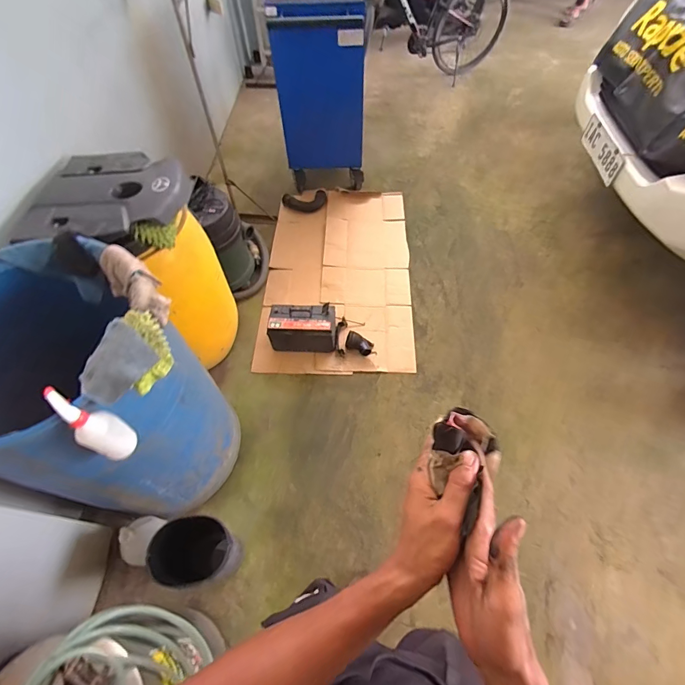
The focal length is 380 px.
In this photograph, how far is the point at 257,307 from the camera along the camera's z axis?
6.536 ft

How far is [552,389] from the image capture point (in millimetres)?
1683

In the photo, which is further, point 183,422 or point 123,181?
point 123,181

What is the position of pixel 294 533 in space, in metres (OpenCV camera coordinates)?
(-0.182, 0.727, 1.430)

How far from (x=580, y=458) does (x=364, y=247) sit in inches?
58.93

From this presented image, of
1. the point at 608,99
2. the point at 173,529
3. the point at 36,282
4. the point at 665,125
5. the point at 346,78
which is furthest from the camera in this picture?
the point at 346,78

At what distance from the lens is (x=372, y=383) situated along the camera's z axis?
1.751 metres

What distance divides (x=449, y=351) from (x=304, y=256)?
0.991m

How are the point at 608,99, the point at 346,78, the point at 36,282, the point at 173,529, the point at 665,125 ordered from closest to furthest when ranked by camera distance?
1. the point at 36,282
2. the point at 173,529
3. the point at 665,125
4. the point at 608,99
5. the point at 346,78

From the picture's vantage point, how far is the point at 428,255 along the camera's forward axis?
84.79 inches

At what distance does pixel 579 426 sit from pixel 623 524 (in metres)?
0.394

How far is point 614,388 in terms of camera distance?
5.694ft

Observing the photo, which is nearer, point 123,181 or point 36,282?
point 36,282

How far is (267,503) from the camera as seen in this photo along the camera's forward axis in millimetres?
1483

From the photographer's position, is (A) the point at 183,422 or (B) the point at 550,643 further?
(B) the point at 550,643

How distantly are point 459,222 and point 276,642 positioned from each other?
7.682 ft

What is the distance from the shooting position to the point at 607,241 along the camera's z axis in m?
2.121

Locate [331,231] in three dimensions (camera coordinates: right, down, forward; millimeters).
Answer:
(-64, -673, 2276)

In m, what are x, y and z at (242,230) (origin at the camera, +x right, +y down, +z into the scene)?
(-0.493, -0.551, 1.847)

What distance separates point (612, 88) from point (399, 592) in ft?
7.099

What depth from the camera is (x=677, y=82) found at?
1375mm

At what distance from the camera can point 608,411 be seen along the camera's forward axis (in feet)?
5.664

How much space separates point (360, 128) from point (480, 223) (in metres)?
0.911
